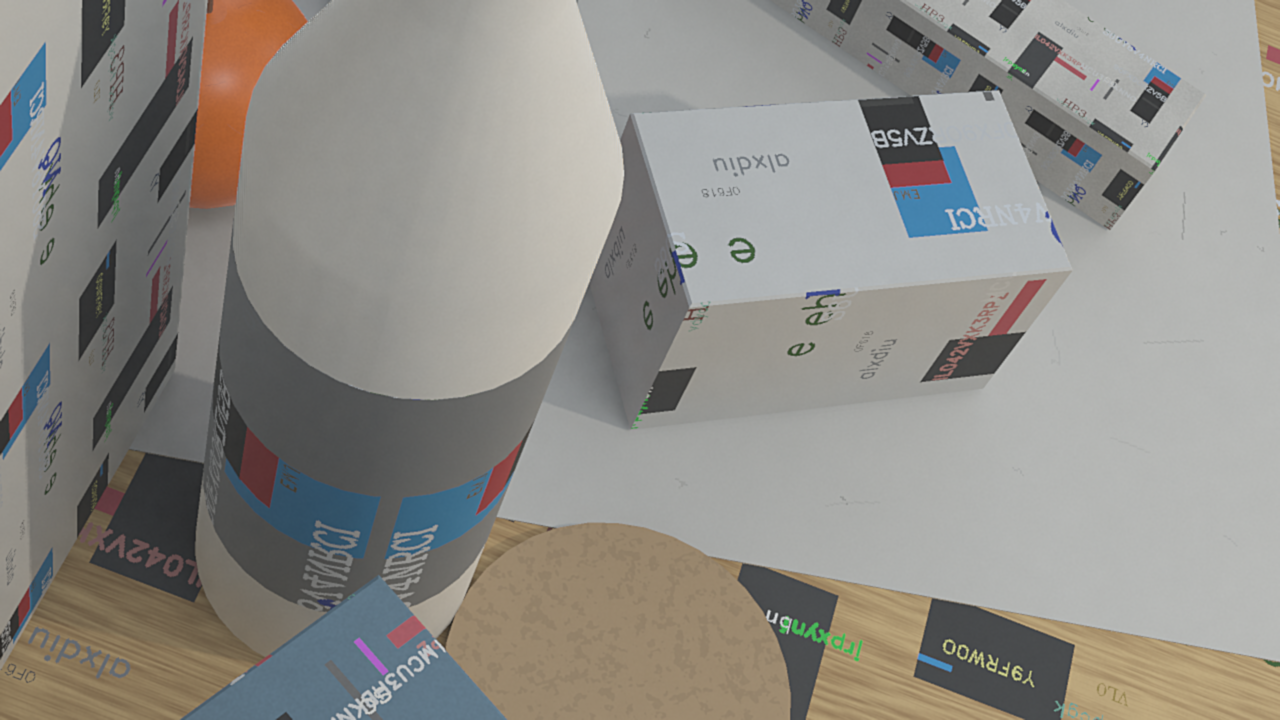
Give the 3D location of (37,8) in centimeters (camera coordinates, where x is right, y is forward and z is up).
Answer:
(-10.1, 33.8, 5.9)

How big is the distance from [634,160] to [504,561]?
118mm

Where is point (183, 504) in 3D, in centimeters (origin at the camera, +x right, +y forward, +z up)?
(-12.5, 55.5, -4.0)

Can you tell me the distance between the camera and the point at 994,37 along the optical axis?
66.9 cm

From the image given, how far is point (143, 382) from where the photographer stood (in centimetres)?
54.0

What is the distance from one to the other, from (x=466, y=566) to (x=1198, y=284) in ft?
0.972

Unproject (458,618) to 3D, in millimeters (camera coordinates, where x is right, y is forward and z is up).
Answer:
(-49, 552, -70)

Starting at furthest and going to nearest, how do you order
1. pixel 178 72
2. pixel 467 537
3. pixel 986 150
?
pixel 986 150 > pixel 467 537 > pixel 178 72

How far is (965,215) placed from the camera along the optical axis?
0.581 m

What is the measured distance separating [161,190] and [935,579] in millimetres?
258

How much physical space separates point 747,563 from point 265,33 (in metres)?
0.203

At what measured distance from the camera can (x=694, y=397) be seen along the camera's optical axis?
0.591 meters

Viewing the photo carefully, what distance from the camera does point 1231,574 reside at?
62.5cm

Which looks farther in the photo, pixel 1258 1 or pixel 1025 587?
pixel 1258 1

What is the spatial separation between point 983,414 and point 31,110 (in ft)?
1.166

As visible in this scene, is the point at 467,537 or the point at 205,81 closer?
the point at 467,537

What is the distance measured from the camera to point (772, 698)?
562mm

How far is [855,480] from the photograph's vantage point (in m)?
0.610

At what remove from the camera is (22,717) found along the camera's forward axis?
1.688ft

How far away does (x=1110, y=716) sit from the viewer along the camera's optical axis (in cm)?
59.0

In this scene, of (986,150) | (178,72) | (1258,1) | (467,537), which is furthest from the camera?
(1258,1)

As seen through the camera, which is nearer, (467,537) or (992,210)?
(467,537)
